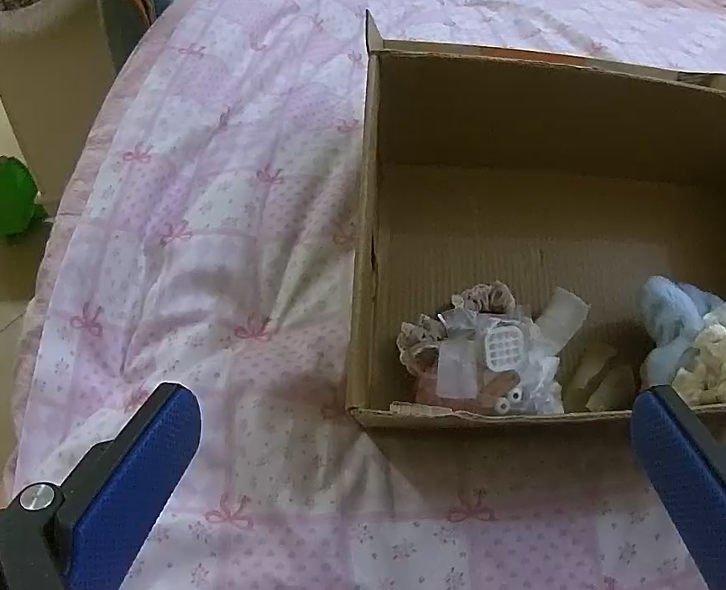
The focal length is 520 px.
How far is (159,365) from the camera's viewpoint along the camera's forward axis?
11.75 inches

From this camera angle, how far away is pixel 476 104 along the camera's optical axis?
11.03 inches

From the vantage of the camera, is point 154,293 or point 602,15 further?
point 602,15

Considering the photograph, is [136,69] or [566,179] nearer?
[566,179]

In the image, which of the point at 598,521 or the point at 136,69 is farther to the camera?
the point at 136,69

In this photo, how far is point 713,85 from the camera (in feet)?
1.104

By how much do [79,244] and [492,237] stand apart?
284mm

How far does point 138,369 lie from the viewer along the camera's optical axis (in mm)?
307

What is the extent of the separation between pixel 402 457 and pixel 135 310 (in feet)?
0.650

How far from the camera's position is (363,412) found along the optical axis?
0.197 meters

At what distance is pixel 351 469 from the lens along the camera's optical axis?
262 millimetres

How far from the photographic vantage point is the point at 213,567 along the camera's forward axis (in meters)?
0.228

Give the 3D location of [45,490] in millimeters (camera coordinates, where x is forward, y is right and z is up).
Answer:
(73, -55, -35)

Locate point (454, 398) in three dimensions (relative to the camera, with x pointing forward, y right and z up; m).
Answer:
(0.254, 0.045, -0.052)

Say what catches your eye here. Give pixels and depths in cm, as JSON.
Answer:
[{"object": "pink quilted bed", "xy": [254, 185], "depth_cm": 38.1}, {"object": "cream scrunchie", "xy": [707, 341], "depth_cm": 22.5}, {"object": "open cardboard box", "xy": [590, 101], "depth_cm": 26.5}]

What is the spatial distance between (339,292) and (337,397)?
73 mm

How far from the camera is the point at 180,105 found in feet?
1.275

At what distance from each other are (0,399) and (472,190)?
0.945 meters
